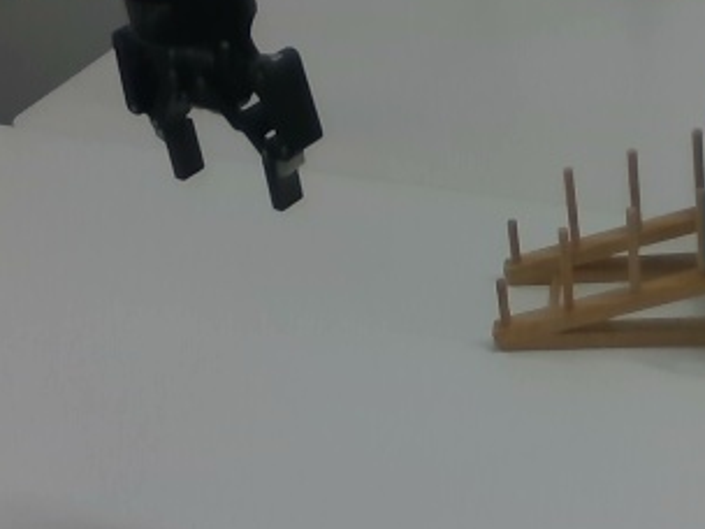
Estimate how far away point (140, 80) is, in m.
0.895
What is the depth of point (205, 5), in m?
0.800
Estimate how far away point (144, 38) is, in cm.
81.7
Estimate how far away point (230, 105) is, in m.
0.835
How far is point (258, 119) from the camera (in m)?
0.841
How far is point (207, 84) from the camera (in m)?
0.833
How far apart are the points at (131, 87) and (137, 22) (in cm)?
9.2
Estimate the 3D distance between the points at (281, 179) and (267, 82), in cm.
7.3
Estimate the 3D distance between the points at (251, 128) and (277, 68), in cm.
4.8
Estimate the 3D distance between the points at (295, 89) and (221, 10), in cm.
6.1
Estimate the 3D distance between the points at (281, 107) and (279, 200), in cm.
7.1
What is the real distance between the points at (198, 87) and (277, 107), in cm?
5.8
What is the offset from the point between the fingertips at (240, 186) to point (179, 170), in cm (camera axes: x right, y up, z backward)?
-4.1, 1.1, -1.5
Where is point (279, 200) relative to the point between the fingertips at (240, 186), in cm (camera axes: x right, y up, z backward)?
3.0, -1.1, 4.0
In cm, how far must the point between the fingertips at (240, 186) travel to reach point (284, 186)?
5.5
